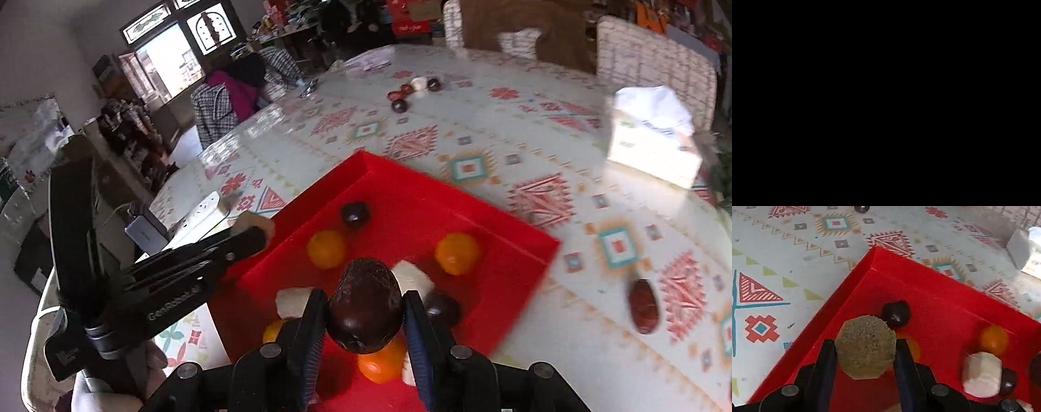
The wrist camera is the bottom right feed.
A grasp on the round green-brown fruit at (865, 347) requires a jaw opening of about 3 centimetres.
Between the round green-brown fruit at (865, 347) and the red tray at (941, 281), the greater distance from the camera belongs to the red tray.
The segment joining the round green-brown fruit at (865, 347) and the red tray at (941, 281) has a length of 17 centimetres.
